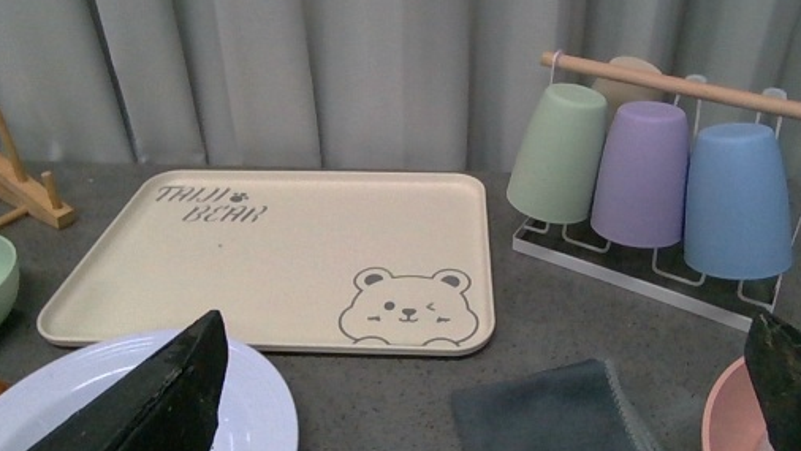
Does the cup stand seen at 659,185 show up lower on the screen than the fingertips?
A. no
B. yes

A

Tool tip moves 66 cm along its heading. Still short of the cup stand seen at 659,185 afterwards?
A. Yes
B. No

B

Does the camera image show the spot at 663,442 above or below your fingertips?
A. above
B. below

B

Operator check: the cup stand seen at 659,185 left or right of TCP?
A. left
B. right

B

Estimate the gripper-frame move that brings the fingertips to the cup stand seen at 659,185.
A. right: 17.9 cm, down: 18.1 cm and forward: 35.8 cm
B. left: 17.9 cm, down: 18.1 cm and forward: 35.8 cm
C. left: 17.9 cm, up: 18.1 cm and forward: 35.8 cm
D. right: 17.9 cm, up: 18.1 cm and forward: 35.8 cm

A

